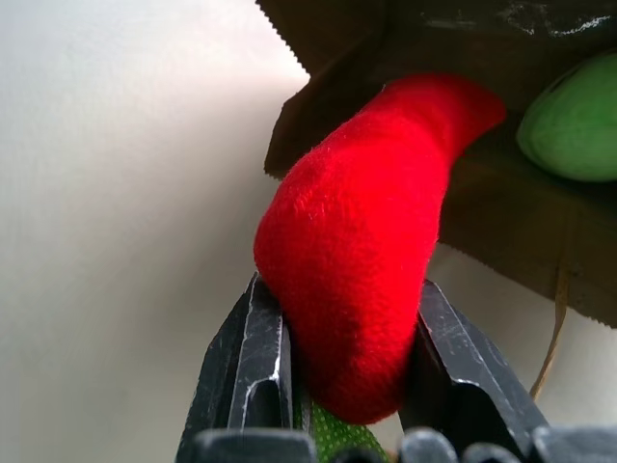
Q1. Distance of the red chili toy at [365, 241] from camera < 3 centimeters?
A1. no

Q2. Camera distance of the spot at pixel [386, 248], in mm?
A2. The camera is 61 millimeters from the spot at pixel [386, 248].

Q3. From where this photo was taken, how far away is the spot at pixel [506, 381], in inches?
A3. Maybe 2.3 inches.

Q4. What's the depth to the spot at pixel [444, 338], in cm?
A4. Looks like 6.2 centimeters.

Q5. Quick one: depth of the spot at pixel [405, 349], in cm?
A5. It's roughly 6.2 centimeters from the lens.

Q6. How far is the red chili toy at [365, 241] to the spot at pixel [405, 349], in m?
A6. Roughly 0.019 meters in a straight line.

